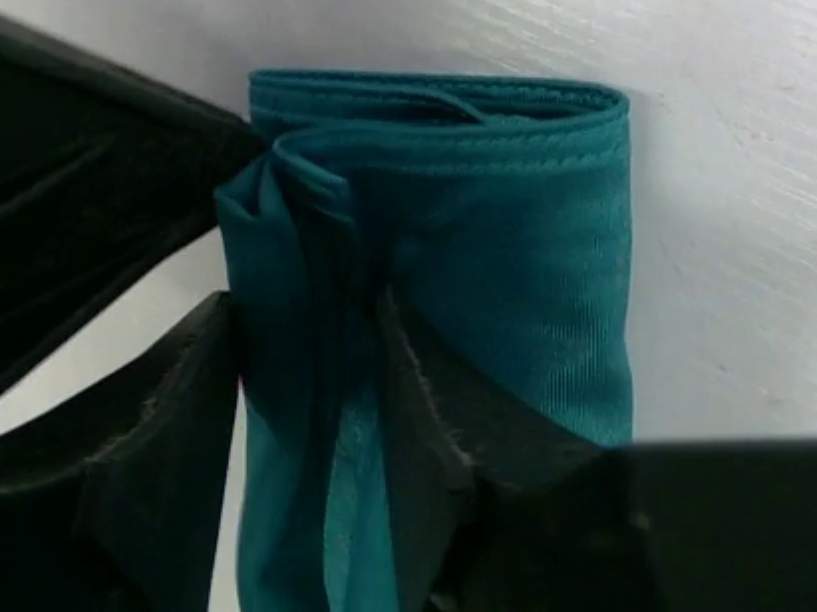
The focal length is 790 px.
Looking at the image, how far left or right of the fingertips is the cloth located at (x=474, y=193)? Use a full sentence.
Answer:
The left/right gap between the gripper fingers and the cloth measures 3 cm to the right.
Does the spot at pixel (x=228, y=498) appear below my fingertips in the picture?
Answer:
Yes.
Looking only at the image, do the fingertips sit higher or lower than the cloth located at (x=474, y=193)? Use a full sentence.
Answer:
The fingertips are lower in the image.
